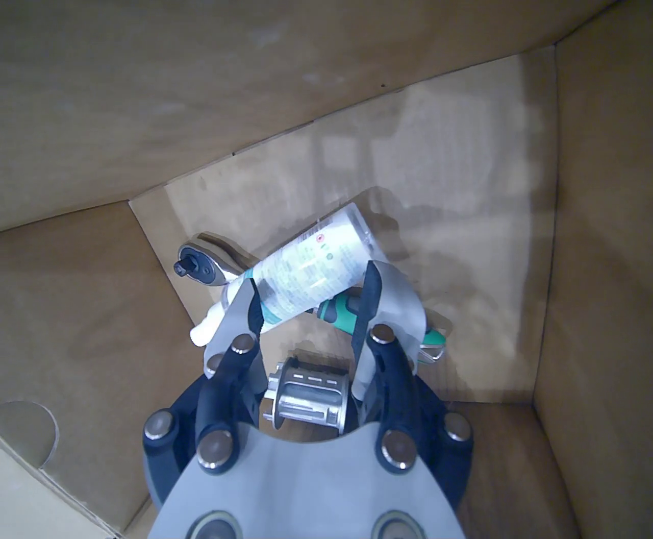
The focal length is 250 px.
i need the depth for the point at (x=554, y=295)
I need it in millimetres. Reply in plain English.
The camera is 136 millimetres from the point at (x=554, y=295).
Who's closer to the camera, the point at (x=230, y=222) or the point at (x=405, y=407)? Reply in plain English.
The point at (x=405, y=407), it seems.
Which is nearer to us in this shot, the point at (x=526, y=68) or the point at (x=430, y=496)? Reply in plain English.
The nearer one is the point at (x=430, y=496).
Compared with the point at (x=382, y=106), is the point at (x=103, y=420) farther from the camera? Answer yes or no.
yes
